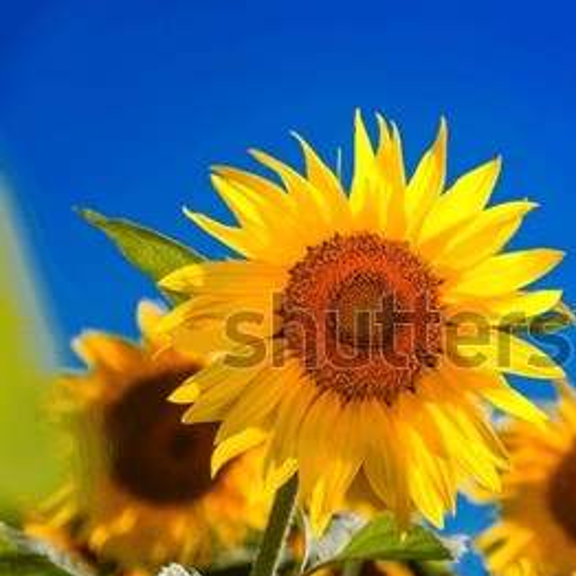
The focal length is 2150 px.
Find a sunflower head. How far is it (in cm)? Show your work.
Pixel: (363, 326)
Edge pixels: (359, 115), (403, 524)
Size in pixels = sqrt((403 - 359)**2 + (524 - 115)**2) = 411 px
Real size ~ 22.1 cm
Depth = focal length * real size / size in pixels = 2150 * 22.1 / 411 = 115.6 cm
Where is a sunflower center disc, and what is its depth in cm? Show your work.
Pixel: (363, 317)
Edge pixels: (326, 242), (401, 392)
Size in pixels = sqrt((401 - 326)**2 + (392 - 242)**2) = 168 px
Real size ~ 9.2 cm
Depth = focal length * real size / size in pixels = 2150 * 9.2 / 168 = 117.7 cm
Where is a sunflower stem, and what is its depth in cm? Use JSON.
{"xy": [271, 548], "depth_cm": 105.2}
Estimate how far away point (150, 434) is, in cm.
132.0
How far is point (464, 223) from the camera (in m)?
1.16
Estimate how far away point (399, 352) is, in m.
1.18
